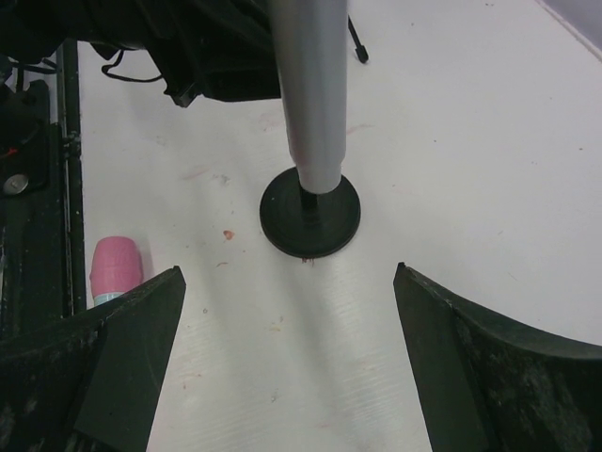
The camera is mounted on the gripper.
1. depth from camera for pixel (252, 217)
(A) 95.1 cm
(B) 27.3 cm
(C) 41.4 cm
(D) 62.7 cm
C
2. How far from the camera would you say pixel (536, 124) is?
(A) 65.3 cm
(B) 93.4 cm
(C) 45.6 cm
C
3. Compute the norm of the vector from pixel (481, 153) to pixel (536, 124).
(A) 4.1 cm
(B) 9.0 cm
B
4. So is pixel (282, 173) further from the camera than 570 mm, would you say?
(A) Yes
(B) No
B
